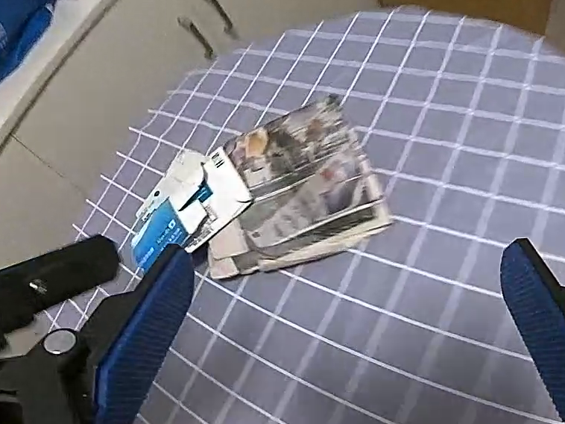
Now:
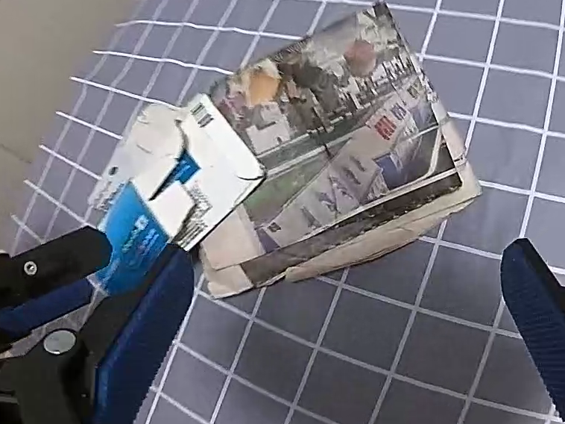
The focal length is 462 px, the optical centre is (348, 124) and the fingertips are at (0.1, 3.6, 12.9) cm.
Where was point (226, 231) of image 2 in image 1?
[225, 234]
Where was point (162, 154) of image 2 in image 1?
[190, 183]
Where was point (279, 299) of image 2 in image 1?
[257, 285]
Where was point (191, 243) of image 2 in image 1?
[202, 241]
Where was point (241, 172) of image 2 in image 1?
[238, 197]
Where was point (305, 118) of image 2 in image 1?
[281, 166]
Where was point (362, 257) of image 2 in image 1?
[310, 258]
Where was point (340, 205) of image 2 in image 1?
[298, 223]
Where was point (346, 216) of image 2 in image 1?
[302, 231]
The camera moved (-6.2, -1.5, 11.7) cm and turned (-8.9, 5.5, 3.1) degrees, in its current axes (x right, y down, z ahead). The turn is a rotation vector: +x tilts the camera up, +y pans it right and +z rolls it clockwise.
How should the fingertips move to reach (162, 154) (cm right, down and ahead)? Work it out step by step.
Match in image 1: (190, 183)
Lens distortion: too large to triangulate
Estimated depth ≈ 21.9 cm
Right of the camera ≈ -9.4 cm
Down from the camera ≈ 1.6 cm
Offset = (right, down, depth) - fingertips = (-9.4, 1.6, 21.9) - (0.1, 3.6, 12.9) = (-9.5, -2.0, 9.0) cm
If I closed now, would that point be between the fingertips? no
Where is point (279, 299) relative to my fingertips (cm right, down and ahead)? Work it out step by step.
Match in image 1: (257, 285)
Lens distortion: small
Without the rotation = (257, 285) rotated by (8.9, -5.5, -3.1) degrees = (222, 216)
Parallax in y = 216 - 299 = -83 px
Pixels from centre = 216 - 124 = 92 px
Depth = (focal length · move down - pixels from centre · move ahead) / parallax = (462 · (-1.5) - 92 · 11.7) / (-83) = (-693 - 1076.4) / (-83) = -1769.4 / (-83) = 21.3 cm
Right of the camera ≈ -3.4 cm
Down from the camera ≈ 8.6 cm
Offset = (right, down, depth) - fingertips = (-3.4, 8.6, 21.3) - (0.1, 3.6, 12.9) = (-3.5, 5.0, 8.4) cm
If I closed now, would that point be between the fingertips? no
